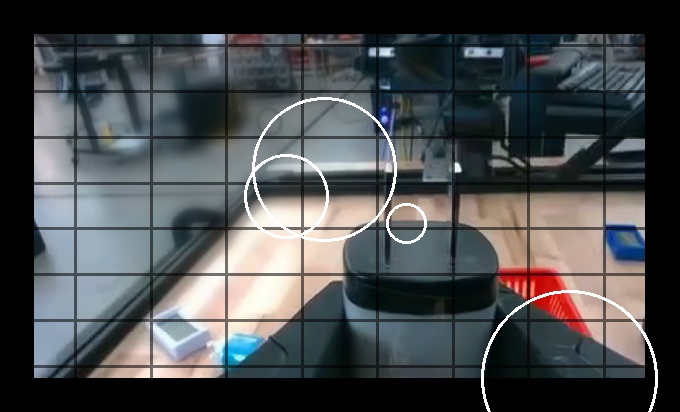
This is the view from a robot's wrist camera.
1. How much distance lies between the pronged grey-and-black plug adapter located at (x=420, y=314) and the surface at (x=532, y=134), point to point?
~100.1 centimetres
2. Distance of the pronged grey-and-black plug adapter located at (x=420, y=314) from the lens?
~7.8 centimetres
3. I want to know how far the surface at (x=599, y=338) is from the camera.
~37.5 centimetres
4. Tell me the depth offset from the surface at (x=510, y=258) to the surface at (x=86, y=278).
~179.0 centimetres
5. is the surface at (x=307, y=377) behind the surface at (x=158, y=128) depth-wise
No
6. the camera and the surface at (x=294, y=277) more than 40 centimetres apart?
Yes
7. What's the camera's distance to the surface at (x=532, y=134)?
~97.2 centimetres
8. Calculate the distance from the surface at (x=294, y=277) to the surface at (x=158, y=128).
~452.7 centimetres
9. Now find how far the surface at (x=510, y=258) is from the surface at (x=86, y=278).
~232.5 centimetres
